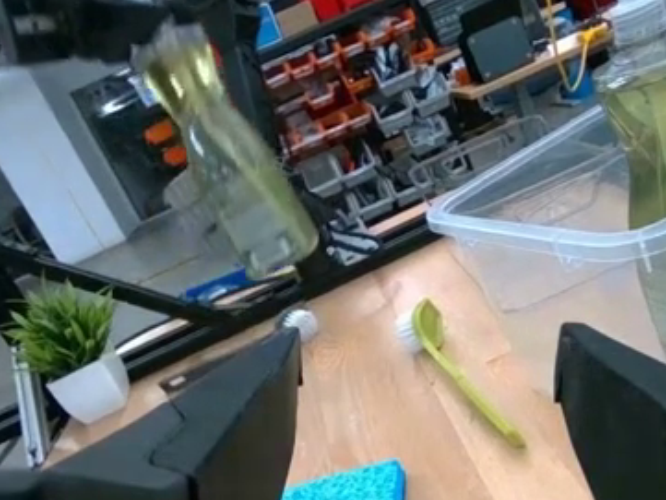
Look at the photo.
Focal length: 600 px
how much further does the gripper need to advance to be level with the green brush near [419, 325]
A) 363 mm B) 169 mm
A
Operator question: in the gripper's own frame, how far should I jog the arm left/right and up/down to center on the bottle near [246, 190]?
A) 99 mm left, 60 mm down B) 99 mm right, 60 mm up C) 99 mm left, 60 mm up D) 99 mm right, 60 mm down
A
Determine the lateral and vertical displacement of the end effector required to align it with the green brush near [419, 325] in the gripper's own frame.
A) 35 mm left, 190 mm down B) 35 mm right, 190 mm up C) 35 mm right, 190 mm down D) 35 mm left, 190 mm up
C
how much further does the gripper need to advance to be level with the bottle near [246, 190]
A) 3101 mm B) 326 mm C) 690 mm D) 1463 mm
B
